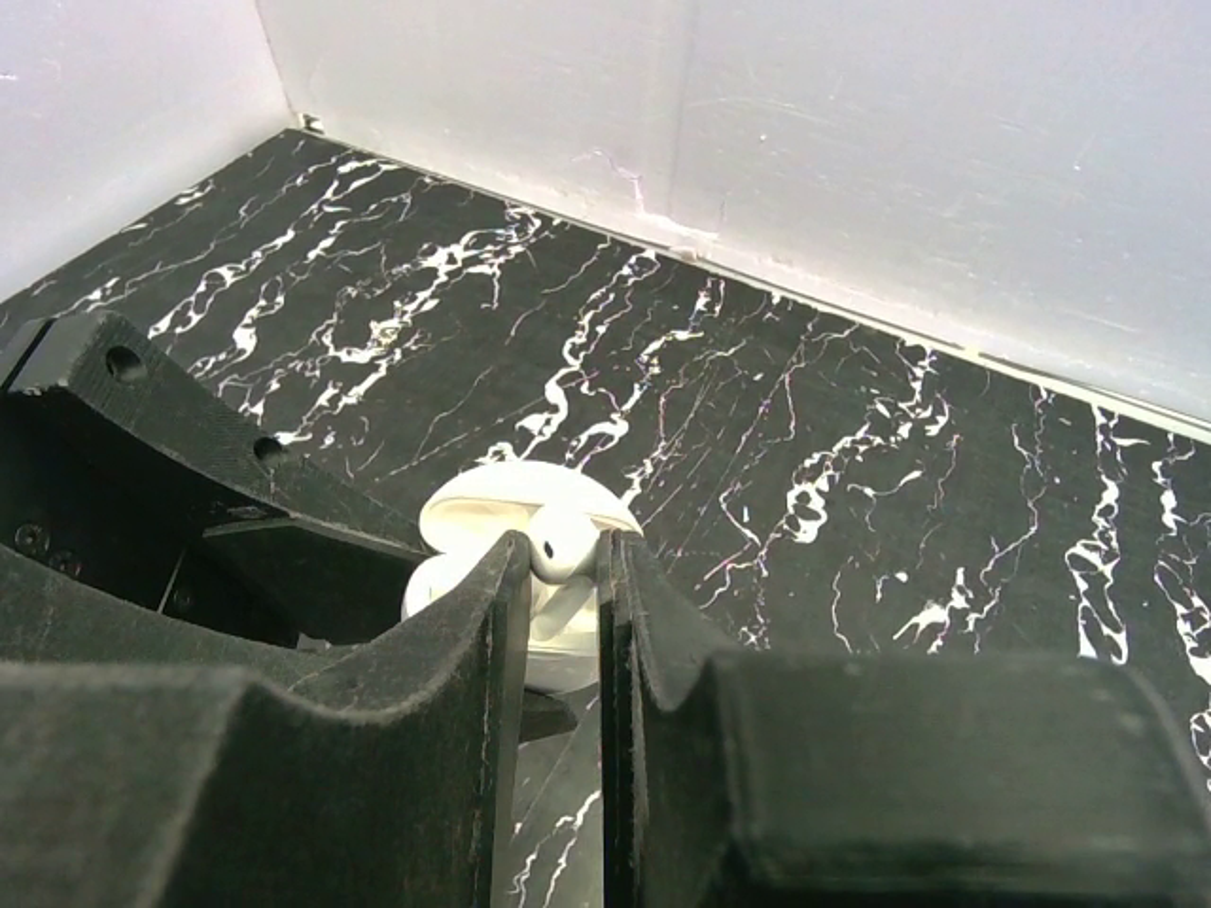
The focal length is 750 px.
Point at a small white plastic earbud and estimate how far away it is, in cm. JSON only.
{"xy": [561, 534], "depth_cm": 15.1}
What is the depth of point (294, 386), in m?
0.483
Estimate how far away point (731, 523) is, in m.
0.426
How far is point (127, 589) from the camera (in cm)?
14.7
